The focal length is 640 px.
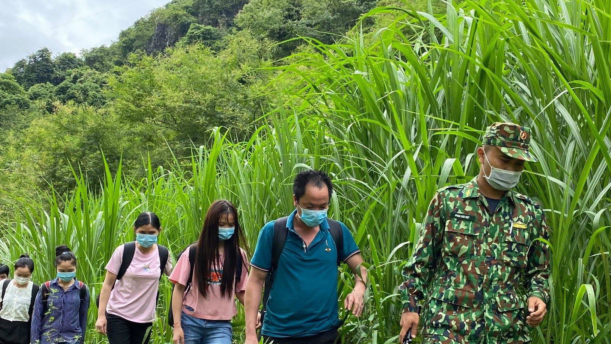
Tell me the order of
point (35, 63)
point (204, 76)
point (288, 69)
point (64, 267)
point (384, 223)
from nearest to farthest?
1. point (384, 223)
2. point (288, 69)
3. point (64, 267)
4. point (204, 76)
5. point (35, 63)

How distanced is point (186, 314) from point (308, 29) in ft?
93.0

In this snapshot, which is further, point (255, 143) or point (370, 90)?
point (255, 143)

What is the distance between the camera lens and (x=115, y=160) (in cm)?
2136

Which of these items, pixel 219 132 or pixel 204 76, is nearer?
pixel 219 132

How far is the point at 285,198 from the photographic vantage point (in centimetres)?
340

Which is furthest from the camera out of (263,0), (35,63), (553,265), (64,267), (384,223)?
(35,63)

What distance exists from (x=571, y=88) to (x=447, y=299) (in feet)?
2.64

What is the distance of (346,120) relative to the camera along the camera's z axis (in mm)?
3226

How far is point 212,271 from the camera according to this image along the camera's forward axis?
10.3 feet

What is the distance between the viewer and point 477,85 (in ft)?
8.38

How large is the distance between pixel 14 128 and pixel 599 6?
47.3 meters

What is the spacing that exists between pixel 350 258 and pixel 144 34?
237 ft

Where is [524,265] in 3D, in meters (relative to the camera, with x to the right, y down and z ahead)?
(0.71, 0.31, 2.12)

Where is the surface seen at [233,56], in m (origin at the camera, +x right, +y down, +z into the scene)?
(-2.53, -4.03, 22.57)

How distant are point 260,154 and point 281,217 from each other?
62 centimetres

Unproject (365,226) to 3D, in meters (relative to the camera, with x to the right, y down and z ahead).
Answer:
(0.25, 0.23, 2.72)

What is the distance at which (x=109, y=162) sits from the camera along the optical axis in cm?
2136

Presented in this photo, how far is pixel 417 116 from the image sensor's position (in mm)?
2590

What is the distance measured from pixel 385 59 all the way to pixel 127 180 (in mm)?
3908

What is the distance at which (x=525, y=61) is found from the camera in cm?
234

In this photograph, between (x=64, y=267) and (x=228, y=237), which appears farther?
(x=64, y=267)

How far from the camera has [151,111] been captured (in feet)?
66.6
